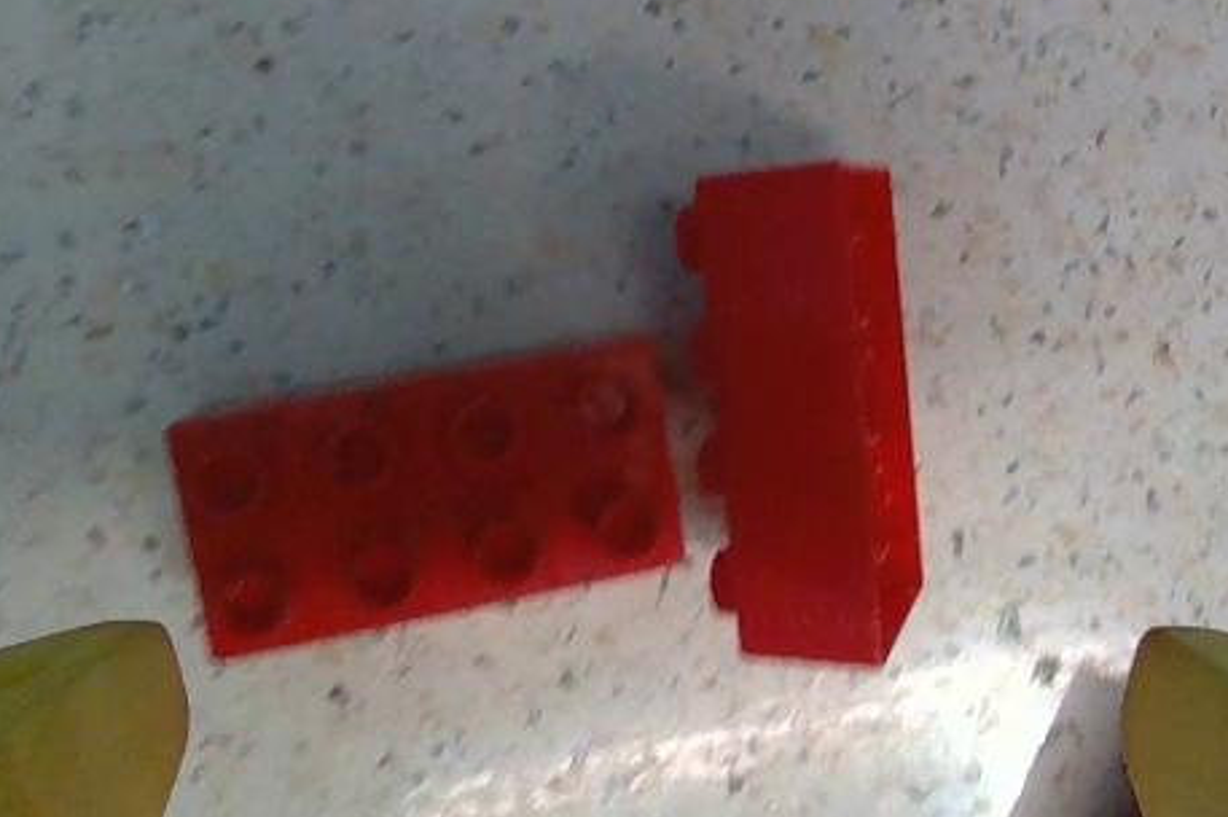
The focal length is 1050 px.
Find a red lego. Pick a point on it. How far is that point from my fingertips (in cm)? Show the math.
Where the fingertips would meet: pixel (648, 683), depth ≈ 9.3 cm
Red lego: pixel (369, 509), depth ≈ 13.5 cm
Ahead = object depth - fingertip depth = 13.5 - 9.3 = 4.2 cm
Right of the fingertips ≈ -3.5 cm
Down from the fingertips ≈ -0.7 cm
Total distance = √(ahead² + right² + down²) = √(4.2² + (-3.5)² + (-0.7)²) = 5.5 cm
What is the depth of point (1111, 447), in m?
0.17
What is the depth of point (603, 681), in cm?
16.0
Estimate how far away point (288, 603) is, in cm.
13.2
